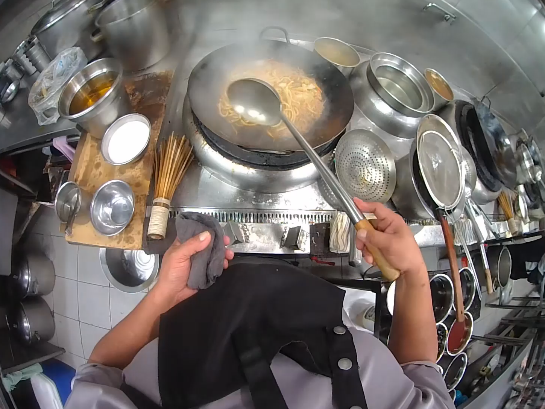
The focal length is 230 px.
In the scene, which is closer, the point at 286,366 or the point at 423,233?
the point at 286,366

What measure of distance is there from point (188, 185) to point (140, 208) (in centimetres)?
16.1

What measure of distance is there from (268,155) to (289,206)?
172mm

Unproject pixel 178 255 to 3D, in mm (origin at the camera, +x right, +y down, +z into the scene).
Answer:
(-132, 71, 302)

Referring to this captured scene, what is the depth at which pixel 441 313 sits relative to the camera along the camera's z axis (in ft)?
1.752

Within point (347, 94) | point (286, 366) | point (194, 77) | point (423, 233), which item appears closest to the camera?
point (286, 366)

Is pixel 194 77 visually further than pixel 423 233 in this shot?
No

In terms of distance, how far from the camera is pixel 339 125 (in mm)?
545

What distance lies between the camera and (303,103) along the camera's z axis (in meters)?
0.608

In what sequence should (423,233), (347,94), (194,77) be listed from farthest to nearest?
(423,233)
(347,94)
(194,77)

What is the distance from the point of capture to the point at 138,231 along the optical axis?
0.542 meters

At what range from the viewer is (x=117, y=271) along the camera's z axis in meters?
0.859

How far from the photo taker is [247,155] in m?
0.585

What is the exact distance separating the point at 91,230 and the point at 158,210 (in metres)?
0.250

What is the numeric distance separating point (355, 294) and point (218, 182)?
0.908 metres

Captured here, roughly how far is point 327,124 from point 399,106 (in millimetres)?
414

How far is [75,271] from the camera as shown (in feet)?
3.569

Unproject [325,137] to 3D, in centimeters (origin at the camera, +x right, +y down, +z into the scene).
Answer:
(13.2, -16.5, 54.5)

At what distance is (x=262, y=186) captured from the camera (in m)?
0.679

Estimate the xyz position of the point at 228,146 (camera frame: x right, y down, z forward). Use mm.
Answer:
(-113, -150, 582)

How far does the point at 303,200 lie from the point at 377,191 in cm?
24.4

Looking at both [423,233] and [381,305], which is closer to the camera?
[381,305]

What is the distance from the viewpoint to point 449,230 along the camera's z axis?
1.708 feet
